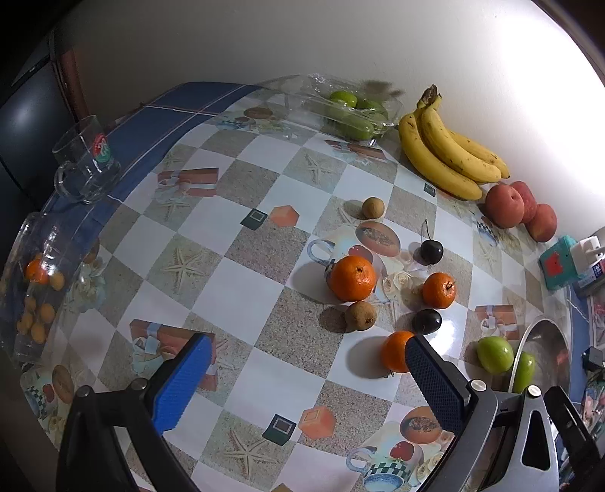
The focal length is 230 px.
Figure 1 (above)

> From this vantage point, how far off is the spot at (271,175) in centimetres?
Approx. 26.6 cm
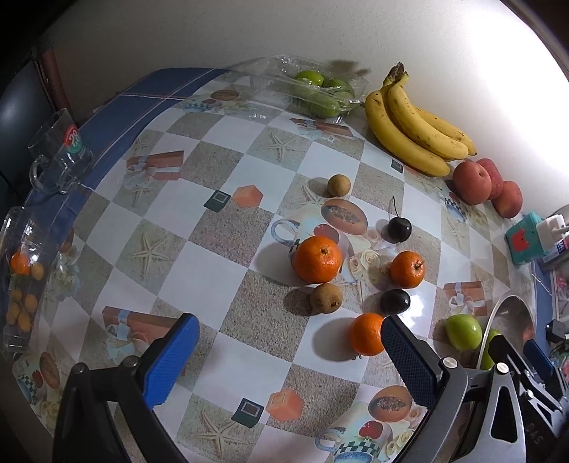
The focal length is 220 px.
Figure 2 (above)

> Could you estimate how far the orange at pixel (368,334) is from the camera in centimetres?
Approx. 15.3 cm
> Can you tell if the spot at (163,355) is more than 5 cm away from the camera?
Yes
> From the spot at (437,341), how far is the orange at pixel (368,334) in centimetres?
Approx. 11.2 cm
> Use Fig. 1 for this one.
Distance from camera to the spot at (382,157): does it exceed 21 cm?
Yes
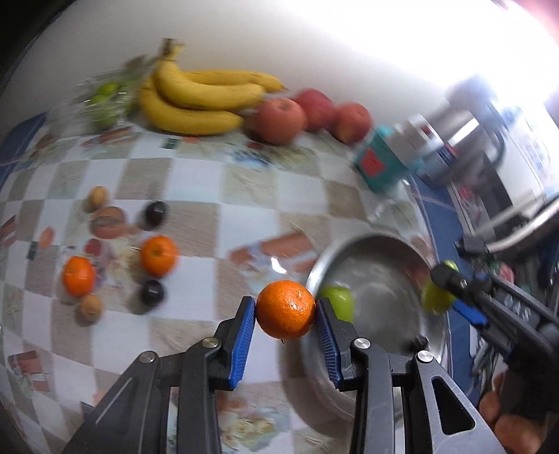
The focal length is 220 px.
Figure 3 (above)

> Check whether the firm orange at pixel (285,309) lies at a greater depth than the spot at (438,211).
No
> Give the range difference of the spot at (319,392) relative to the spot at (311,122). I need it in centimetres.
Approx. -14.5 cm
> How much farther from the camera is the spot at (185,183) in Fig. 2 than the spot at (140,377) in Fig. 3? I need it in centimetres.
17.0 cm
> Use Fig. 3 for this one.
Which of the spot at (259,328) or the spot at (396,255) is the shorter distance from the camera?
The spot at (259,328)
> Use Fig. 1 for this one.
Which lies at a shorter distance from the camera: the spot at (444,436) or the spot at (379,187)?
The spot at (444,436)
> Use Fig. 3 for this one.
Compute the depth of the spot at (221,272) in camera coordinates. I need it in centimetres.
Approx. 20.3 cm
